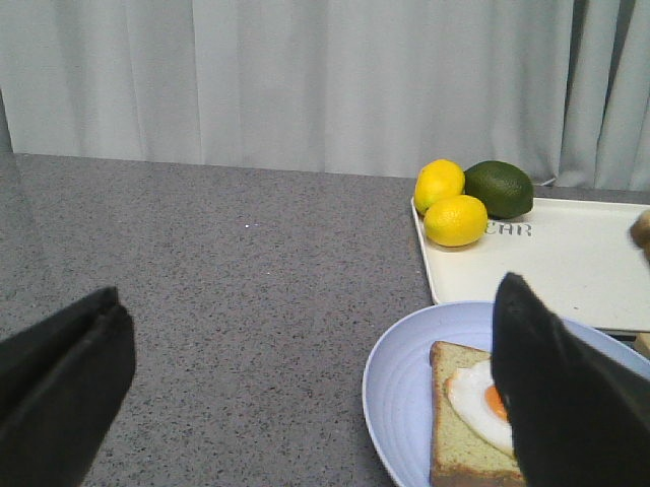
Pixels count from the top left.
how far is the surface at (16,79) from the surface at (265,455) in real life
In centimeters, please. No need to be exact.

66 centimeters.

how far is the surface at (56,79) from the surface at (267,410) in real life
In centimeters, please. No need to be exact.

60 centimeters.

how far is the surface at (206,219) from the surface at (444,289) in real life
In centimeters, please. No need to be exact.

29 centimeters.

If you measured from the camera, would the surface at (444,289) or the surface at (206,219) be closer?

The surface at (444,289).

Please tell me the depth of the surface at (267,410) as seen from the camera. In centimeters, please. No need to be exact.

36 centimeters.

